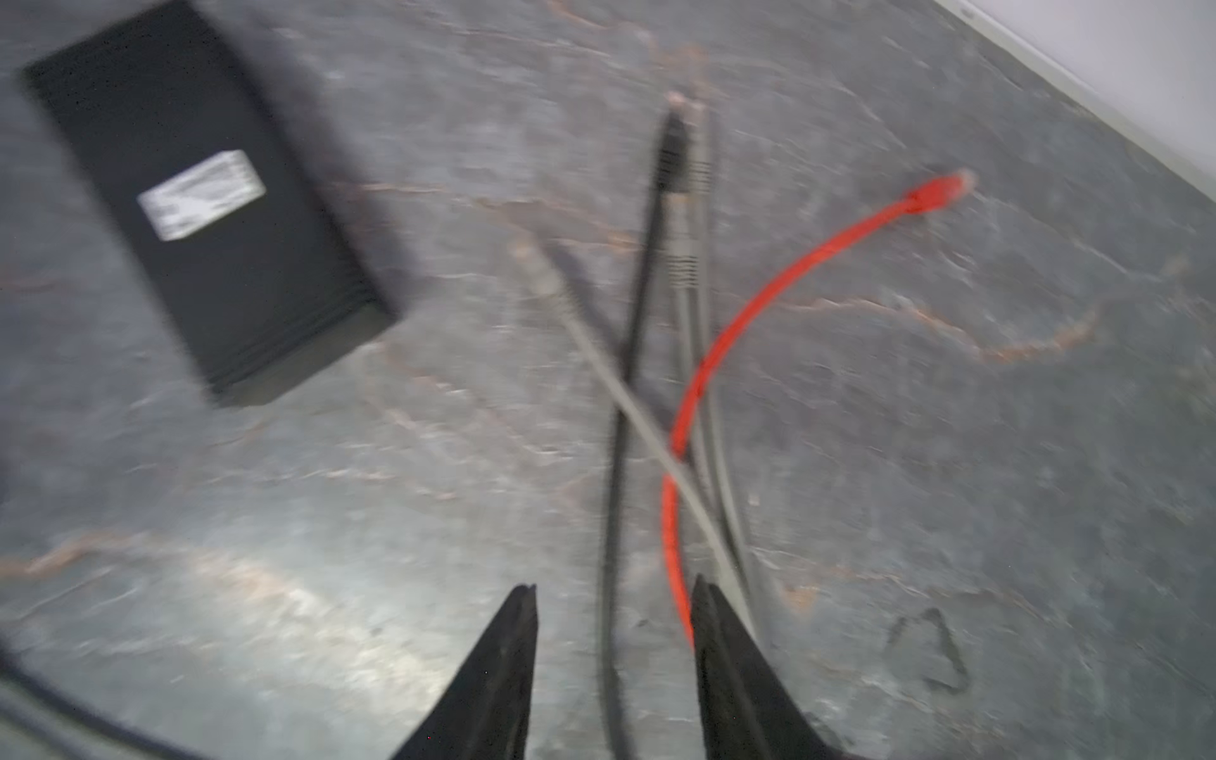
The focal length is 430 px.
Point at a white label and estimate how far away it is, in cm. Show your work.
Location: (217, 185)
Edges: (187, 168), (215, 220)
Apparent size = √((215 - 187)² + (220 - 168)²) = 59 px
Actual size ≈ 2.2 cm
Depth = focal length × actual size / apparent size = 430 × 2.2 / 59 = 16.0 cm
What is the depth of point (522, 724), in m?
0.08
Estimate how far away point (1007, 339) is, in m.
0.23
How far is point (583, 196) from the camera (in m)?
0.21
